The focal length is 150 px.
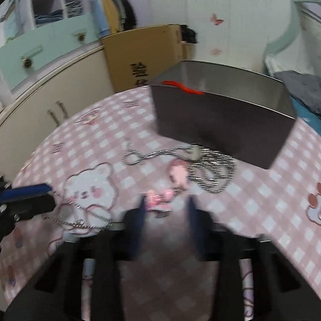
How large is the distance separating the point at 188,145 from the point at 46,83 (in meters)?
0.707

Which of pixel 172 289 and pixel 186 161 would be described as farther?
pixel 186 161

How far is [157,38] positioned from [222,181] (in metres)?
0.848

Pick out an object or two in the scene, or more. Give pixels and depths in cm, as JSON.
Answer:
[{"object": "pink charm", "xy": [160, 196], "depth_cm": 13.5}]

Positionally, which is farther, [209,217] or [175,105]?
[175,105]

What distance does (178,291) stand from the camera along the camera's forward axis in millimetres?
82

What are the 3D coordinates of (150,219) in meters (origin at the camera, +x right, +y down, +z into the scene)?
(-0.009, 0.050, 0.123)

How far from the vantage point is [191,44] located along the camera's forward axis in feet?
3.685

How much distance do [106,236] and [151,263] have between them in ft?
0.172

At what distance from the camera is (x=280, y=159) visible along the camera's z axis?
0.137 m

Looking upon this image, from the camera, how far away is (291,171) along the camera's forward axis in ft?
0.410

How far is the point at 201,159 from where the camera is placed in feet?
0.502

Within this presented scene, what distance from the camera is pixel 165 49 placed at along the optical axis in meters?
0.682

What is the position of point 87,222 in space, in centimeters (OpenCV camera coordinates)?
(-7.1, 6.0, 12.6)

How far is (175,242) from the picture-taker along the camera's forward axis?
0.108m

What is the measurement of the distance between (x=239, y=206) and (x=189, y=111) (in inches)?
3.86

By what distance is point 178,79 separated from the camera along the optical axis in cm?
18.1

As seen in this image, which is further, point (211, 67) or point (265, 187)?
point (211, 67)
